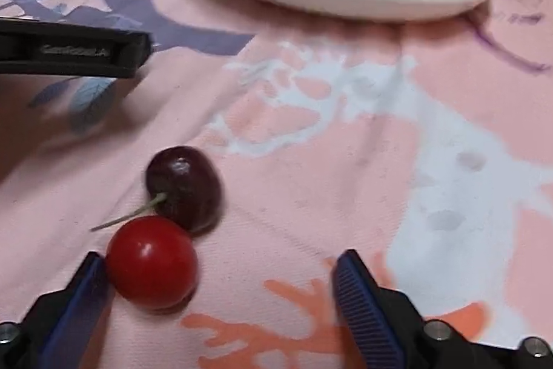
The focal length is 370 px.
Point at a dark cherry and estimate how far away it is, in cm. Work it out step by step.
Location: (178, 172)
Edge pixels: (167, 148), (202, 230)
Span in pixels = √((202 − 167)² + (230 − 148)²) = 89 px
Physical span ≈ 3.2 cm
Distance = focal length × physical span ÷ span in pixels = 370 × 3.2 ÷ 89 = 13.3 cm
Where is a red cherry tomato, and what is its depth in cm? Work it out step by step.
Location: (151, 257)
Edge pixels: (140, 217), (163, 309)
Span in pixels = √((163 − 140)² + (309 − 217)²) = 95 px
Physical span ≈ 3.0 cm
Distance = focal length × physical span ÷ span in pixels = 370 × 3.0 ÷ 95 = 11.7 cm
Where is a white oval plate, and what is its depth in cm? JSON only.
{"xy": [407, 2], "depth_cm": 17.0}
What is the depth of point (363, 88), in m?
0.18
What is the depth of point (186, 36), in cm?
22.0
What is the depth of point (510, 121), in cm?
15.5
